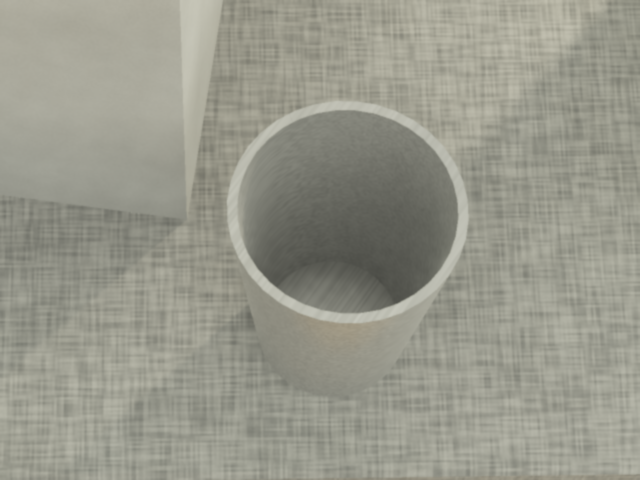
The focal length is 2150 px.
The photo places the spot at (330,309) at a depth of 73 cm.
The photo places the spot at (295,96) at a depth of 77 cm.
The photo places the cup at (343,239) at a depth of 73 cm.
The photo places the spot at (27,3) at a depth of 62 cm.
